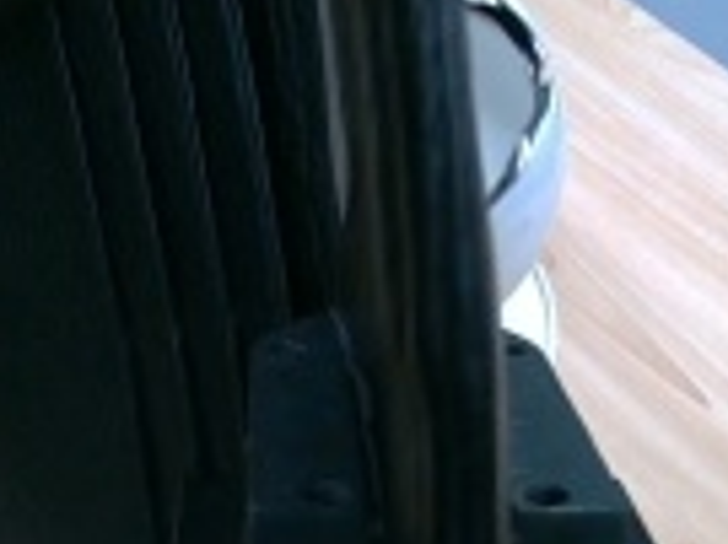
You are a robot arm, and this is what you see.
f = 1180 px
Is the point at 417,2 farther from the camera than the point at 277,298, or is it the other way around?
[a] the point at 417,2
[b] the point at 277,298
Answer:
[b]
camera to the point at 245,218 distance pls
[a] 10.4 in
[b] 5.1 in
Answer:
[b]
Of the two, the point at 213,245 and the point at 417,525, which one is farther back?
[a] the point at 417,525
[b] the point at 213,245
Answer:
[b]
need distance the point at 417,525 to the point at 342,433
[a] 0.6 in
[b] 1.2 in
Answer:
[a]
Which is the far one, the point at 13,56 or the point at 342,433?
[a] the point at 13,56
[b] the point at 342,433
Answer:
[a]
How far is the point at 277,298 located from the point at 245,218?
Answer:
0.4 in.
